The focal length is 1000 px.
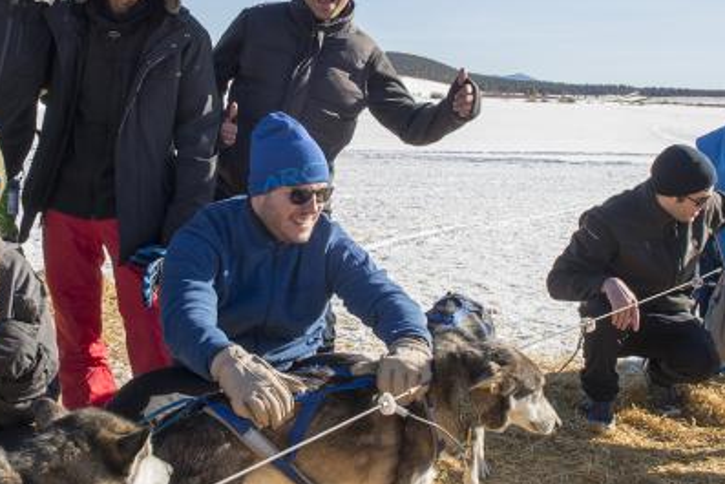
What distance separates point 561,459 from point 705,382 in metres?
1.76

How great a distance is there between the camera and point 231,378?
318 cm

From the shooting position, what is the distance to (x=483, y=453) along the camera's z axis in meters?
5.36

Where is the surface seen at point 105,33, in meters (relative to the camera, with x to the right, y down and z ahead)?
(-1.11, -0.90, 4.16)

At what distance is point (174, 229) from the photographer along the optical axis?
14.0 feet

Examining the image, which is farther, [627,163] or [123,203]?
[627,163]

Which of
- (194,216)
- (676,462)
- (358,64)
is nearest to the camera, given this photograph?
(194,216)

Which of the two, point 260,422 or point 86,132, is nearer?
point 260,422

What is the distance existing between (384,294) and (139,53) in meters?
1.48

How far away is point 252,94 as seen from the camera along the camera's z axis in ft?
15.7

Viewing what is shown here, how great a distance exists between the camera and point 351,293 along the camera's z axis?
3933 millimetres

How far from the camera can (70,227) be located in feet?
14.2

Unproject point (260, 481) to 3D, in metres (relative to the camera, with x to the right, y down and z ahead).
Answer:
(-0.36, 0.82, 3.45)

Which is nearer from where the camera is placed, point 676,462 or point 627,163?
point 676,462

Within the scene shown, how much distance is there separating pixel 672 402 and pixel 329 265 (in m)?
3.51

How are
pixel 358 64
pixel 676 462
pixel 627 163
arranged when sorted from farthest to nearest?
pixel 627 163 → pixel 676 462 → pixel 358 64

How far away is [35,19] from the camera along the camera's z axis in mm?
4101

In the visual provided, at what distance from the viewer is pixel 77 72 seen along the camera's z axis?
4172 mm

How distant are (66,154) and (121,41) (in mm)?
567

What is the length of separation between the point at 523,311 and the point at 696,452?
300 centimetres

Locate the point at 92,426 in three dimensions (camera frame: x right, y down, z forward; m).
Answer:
(-0.74, 0.50, 2.68)

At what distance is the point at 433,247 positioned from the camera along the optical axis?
11.6 m

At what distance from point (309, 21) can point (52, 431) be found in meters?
2.67
